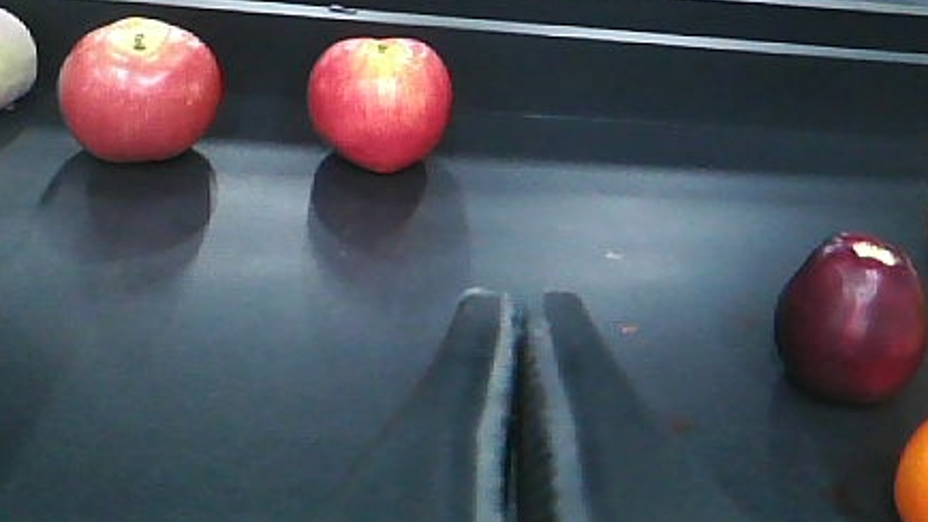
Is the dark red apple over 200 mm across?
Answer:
no
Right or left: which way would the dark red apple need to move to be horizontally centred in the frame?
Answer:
left
